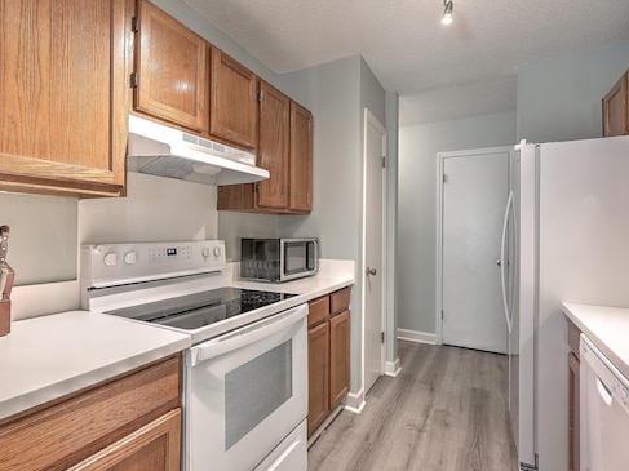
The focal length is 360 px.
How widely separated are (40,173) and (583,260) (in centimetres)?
215

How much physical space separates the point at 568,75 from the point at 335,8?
67.8 inches

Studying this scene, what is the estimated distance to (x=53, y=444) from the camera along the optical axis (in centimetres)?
77

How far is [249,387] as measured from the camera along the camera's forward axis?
1387mm

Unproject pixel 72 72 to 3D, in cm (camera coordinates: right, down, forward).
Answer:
(-77, -52, 110)

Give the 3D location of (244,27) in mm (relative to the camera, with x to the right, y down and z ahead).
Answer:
(-419, -1240, 2106)

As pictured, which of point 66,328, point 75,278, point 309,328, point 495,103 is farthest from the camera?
point 495,103

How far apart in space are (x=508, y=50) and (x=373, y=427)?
2.60 m

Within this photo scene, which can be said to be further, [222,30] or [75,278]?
[222,30]

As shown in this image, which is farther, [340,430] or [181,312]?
[340,430]

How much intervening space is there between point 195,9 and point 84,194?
1.28 meters

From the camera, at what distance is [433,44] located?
7.65 ft

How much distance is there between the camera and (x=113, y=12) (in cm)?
123

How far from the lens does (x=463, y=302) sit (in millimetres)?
3789

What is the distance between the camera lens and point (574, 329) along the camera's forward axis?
1609 mm

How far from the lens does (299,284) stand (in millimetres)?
2150

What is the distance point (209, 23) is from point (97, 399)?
2036 mm

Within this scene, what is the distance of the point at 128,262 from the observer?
4.97ft

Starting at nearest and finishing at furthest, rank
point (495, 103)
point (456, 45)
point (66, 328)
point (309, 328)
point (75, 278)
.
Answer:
point (66, 328) < point (75, 278) < point (309, 328) < point (456, 45) < point (495, 103)

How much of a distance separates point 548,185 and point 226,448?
1778 mm

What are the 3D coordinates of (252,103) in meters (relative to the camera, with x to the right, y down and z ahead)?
(-0.34, -0.72, 1.94)

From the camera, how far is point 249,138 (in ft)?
6.33

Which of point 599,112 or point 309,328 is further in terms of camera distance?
point 599,112
